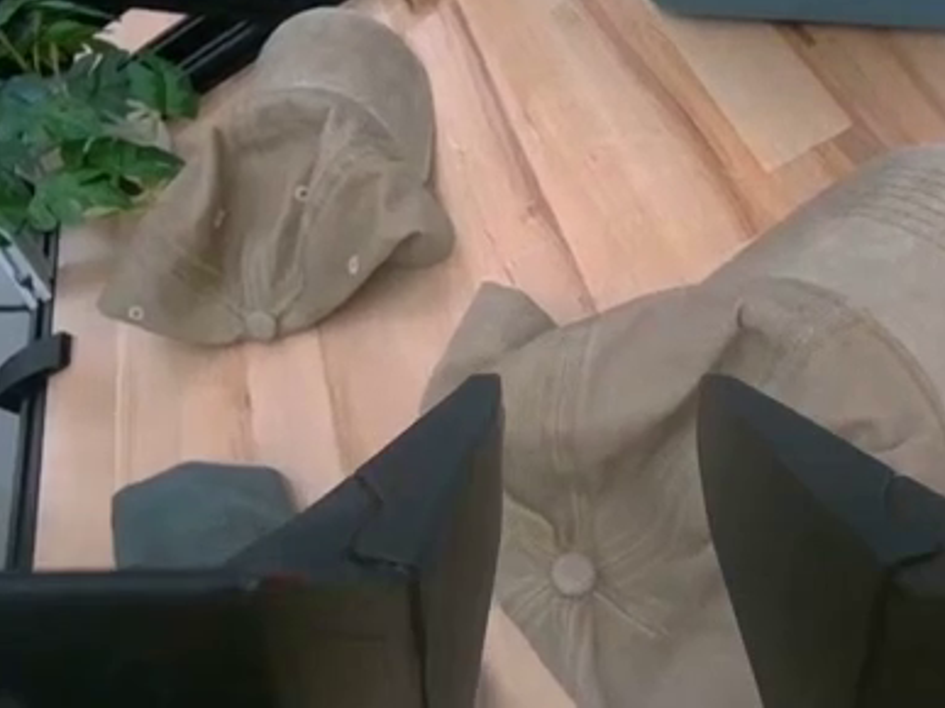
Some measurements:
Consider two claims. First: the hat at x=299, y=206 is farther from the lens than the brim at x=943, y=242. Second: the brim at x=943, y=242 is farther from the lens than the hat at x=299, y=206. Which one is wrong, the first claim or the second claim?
the second claim
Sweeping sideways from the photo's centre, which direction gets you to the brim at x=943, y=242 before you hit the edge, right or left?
right
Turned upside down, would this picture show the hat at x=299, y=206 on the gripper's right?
yes
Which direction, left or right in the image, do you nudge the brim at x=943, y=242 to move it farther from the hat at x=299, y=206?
right
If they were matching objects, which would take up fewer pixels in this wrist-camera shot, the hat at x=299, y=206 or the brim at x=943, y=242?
the hat
